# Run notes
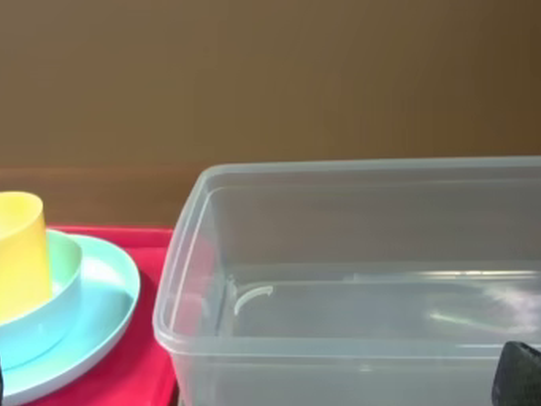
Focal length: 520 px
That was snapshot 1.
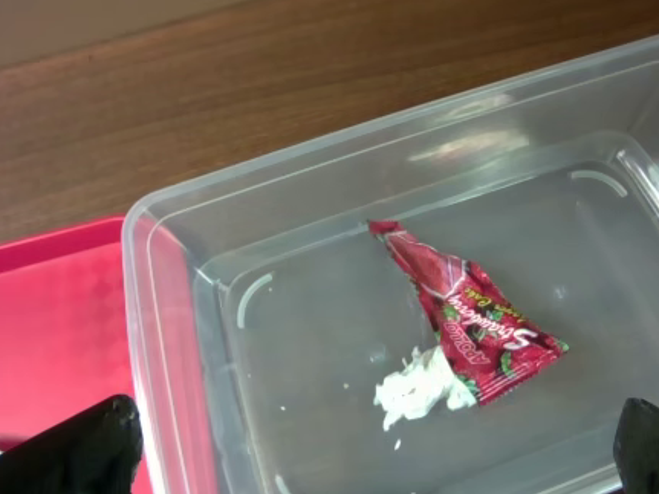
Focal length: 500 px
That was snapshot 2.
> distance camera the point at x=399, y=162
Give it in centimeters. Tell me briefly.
Approximately 27.6cm.
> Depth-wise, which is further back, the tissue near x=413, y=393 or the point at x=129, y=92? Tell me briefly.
My answer is the point at x=129, y=92.
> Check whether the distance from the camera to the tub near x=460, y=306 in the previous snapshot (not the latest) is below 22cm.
no
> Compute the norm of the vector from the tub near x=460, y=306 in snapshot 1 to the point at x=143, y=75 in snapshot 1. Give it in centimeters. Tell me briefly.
That's roughly 41.5cm.
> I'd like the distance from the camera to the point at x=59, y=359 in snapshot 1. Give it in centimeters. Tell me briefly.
34.1cm or so.
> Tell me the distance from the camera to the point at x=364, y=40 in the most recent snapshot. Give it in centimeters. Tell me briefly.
Maybe 40.6cm.
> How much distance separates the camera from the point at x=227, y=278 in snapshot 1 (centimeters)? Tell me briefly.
Approximately 41.6cm.
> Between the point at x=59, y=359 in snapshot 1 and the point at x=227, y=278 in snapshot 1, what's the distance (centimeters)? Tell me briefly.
I get 13.7cm.
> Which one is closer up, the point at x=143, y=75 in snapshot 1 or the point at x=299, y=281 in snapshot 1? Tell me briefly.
The point at x=299, y=281 in snapshot 1 is nearer the lens.
